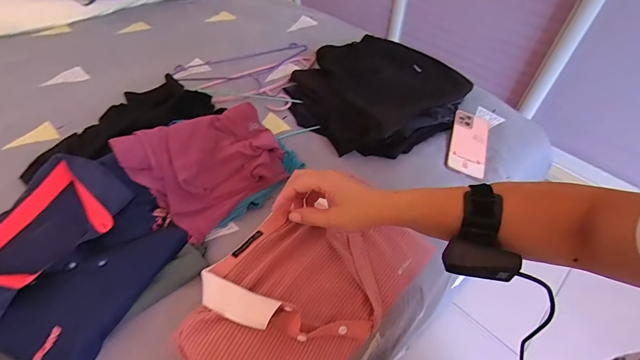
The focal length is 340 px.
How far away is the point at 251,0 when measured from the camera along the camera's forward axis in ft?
3.407

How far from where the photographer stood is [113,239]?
19.25 inches

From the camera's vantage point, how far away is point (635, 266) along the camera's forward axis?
0.325 metres

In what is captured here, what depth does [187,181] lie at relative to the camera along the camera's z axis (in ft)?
1.721

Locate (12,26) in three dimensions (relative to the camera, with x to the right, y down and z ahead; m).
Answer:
(-0.805, -0.400, 0.893)

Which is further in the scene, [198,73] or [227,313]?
[198,73]

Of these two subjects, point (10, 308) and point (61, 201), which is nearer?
point (10, 308)

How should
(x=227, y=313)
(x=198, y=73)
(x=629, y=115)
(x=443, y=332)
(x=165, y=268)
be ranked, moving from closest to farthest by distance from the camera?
(x=227, y=313) < (x=165, y=268) < (x=198, y=73) < (x=443, y=332) < (x=629, y=115)

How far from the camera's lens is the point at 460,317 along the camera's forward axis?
36.03 inches

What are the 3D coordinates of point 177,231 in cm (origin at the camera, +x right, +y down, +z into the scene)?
(-20.7, 7.4, 49.5)

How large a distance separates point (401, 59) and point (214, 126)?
0.453 meters

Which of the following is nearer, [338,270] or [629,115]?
[338,270]

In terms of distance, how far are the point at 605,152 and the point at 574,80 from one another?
33.5 cm

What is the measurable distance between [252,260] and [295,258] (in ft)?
0.201

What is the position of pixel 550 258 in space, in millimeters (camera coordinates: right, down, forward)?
(244, 83, 361)

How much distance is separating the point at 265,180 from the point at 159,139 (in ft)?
0.580

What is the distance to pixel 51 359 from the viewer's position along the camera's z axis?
15.31 inches

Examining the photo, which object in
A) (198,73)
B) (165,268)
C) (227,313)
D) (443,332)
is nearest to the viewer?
(227,313)

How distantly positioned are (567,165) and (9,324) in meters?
1.499

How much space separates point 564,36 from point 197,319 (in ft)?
3.543

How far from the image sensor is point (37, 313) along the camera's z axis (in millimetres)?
408

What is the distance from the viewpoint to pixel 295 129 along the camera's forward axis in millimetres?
700

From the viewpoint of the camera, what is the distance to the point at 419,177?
2.139 ft
